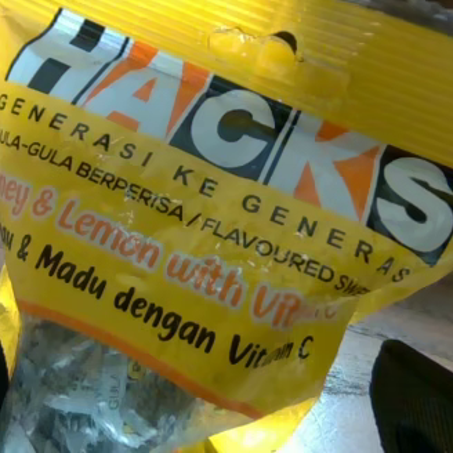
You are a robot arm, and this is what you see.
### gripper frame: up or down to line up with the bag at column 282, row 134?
up

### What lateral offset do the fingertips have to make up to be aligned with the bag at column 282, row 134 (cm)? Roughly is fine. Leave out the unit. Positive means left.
-2

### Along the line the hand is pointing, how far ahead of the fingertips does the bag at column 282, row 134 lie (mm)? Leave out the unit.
6

